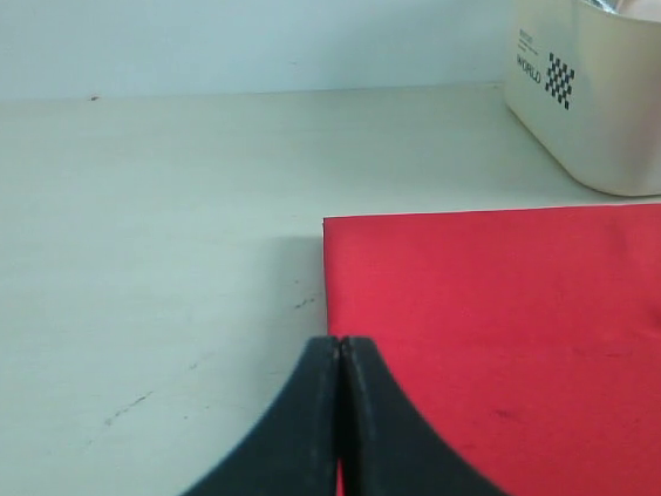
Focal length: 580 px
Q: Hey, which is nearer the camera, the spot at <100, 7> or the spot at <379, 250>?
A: The spot at <379, 250>.
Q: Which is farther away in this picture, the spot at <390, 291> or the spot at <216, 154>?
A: The spot at <216, 154>.
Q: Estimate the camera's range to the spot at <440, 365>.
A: 12.8 inches.
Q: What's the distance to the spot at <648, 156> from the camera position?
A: 16.8 inches.
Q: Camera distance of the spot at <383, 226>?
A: 16.6 inches.
